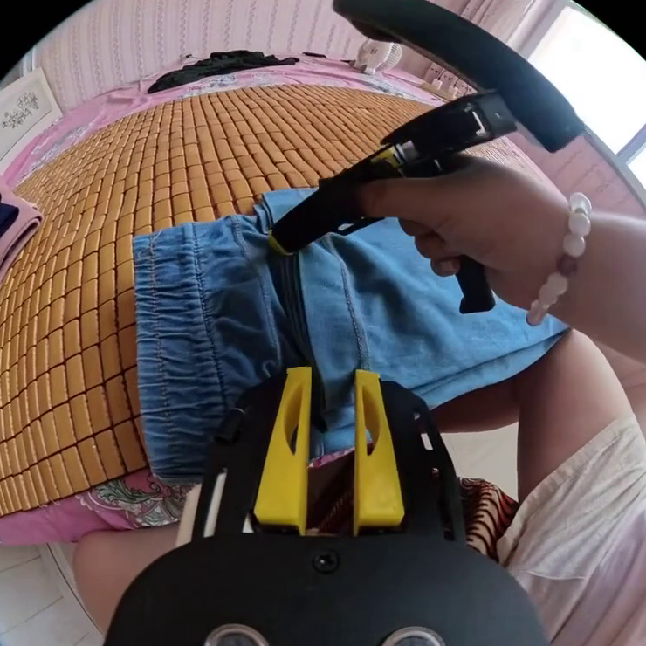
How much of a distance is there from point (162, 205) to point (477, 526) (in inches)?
23.19

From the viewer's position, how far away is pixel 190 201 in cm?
30.2

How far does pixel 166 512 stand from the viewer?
17.3 centimetres

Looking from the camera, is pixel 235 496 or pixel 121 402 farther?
pixel 121 402

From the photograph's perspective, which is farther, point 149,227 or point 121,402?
point 149,227

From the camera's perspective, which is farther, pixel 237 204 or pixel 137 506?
pixel 237 204

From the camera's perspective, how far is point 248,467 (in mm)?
66

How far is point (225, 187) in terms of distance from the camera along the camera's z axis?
32.2 cm

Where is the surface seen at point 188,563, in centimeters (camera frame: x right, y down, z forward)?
(-3.4, 5.4, 3.4)

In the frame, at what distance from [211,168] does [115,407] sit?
0.370 meters

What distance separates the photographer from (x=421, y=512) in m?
0.051

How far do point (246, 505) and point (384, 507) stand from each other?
0.039 m

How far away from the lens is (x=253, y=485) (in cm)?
6.0

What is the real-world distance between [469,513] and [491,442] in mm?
947

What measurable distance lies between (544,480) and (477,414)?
306 mm

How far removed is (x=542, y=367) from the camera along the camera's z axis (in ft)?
1.094

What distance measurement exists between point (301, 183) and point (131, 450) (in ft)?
1.296

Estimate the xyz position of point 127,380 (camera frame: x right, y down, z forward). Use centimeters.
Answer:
(-19.1, 4.6, 19.1)

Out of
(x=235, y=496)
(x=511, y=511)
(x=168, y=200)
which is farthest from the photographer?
(x=168, y=200)

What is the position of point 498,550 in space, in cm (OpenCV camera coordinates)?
(21.8, 26.9, 16.4)

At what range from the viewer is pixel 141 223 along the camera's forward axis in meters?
0.273

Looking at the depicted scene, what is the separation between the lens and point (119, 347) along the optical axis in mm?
203

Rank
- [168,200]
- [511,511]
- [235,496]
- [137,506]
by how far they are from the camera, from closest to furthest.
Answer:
[235,496] < [137,506] < [511,511] < [168,200]
